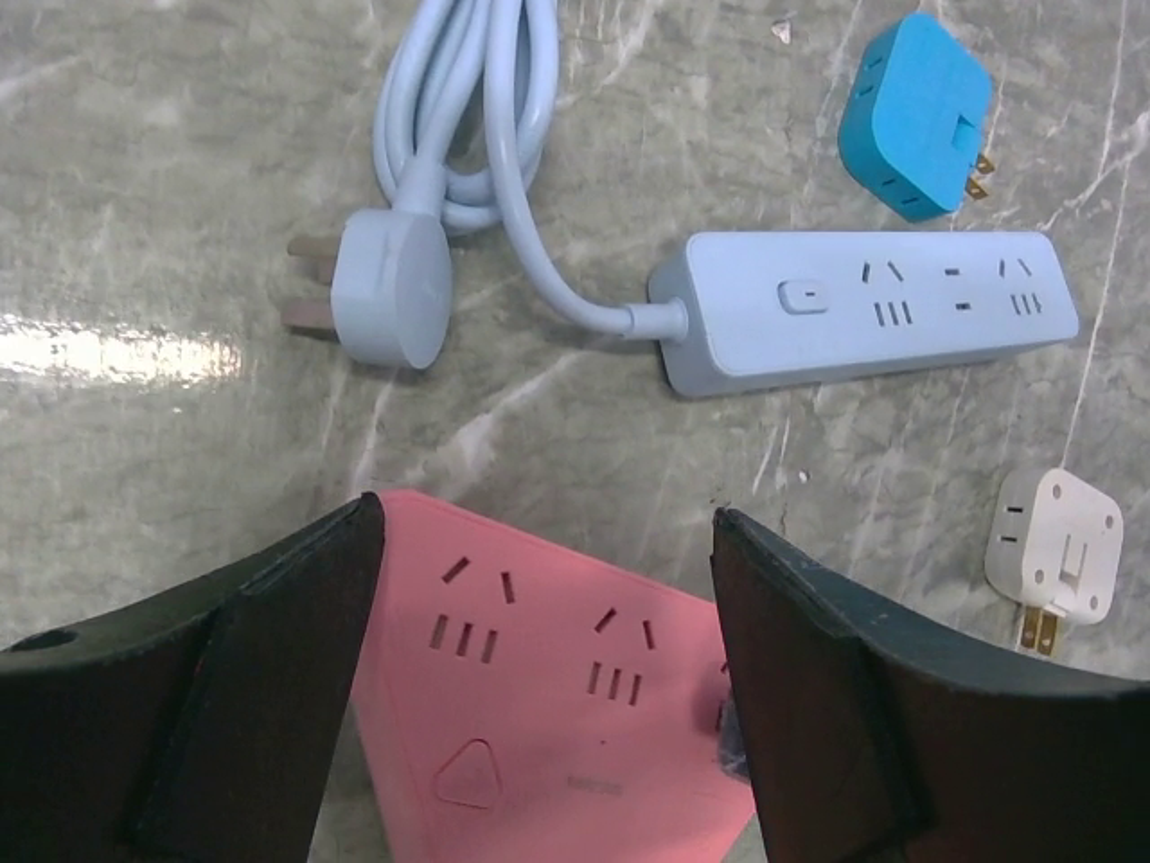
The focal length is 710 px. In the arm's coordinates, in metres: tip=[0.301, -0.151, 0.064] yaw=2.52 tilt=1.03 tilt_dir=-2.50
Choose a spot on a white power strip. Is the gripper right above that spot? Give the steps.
White power strip: pixel (787, 306)
Where the gripper would land: (467, 511)
Error right in the image ~ 0.084 m
Error up in the image ~ 0.060 m
Image right, in the arm's axes = (cos(yaw), sin(yaw)) = (cos(2.52), sin(2.52)) = (-0.813, 0.582)
Image up, in the arm's axes = (-sin(yaw), cos(yaw)) = (-0.582, -0.813)
Move = error right * image right + error up * image up = 0.084 * (-0.813, 0.582) + 0.060 * (-0.582, -0.813) = (-0.103, 0.000) m
New position = tip + move = (0.301, -0.151) + (-0.103, 0.000) = (0.198, -0.151) m
Length of the move = sqrt((-0.103)**2 + 0.000**2) = 0.103 m
Lined up (within 0.02 m)? 0.103 >= 0.02, so no
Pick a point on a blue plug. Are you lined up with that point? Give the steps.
Blue plug: pixel (920, 94)
Where the gripper would land: (467, 511)
Error right in the image ~ 0.161 m
Error up in the image ~ 0.152 m
Image right, in the arm's axes = (cos(yaw), sin(yaw)) = (cos(2.52), sin(2.52)) = (-0.813, 0.582)
Image up, in the arm's axes = (-sin(yaw), cos(yaw)) = (-0.582, -0.813)
Move = error right * image right + error up * image up = 0.161 * (-0.813, 0.582) + 0.152 * (-0.582, -0.813) = (-0.219, -0.030) m
New position = tip + move = (0.301, -0.151) + (-0.219, -0.030) = (0.082, -0.181) m
Length of the move = sqrt((-0.219)**2 + (-0.030)**2) = 0.221 m
Lined up (within 0.02 m)? 0.221 >= 0.02, so no
